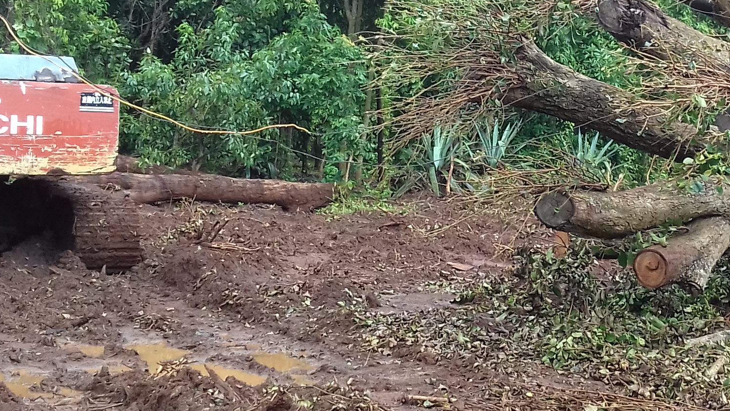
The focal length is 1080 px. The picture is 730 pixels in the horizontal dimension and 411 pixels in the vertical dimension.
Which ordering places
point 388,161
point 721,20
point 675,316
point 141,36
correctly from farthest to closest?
point 141,36
point 388,161
point 721,20
point 675,316

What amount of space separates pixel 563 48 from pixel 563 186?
26.0 ft

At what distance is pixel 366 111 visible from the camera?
1417 centimetres

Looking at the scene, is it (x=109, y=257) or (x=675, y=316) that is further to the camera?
(x=109, y=257)

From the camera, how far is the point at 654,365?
5694 millimetres

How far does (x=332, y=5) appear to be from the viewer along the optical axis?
17402 millimetres

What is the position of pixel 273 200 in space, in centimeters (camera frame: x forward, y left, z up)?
(1329, 108, 7)

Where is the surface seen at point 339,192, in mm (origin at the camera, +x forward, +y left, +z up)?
(13856, 307, 170)

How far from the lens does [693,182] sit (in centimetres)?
636

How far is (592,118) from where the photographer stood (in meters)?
6.91

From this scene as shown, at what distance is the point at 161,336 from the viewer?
7140mm

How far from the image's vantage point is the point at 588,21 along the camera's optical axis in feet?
23.2

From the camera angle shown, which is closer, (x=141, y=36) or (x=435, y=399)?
(x=435, y=399)

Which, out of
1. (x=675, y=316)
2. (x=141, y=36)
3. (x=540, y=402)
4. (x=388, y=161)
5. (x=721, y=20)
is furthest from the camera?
(x=141, y=36)

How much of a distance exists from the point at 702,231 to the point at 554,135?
741cm

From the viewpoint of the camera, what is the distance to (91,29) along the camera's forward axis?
53.5 feet

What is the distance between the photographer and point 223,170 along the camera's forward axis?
1561cm

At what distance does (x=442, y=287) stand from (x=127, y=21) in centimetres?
1220

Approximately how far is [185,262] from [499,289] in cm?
279

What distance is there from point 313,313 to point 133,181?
5.50m

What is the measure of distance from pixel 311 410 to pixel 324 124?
1063cm

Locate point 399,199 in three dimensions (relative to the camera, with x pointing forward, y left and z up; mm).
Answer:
(14696, -480, 86)

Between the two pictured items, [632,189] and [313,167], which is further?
[313,167]
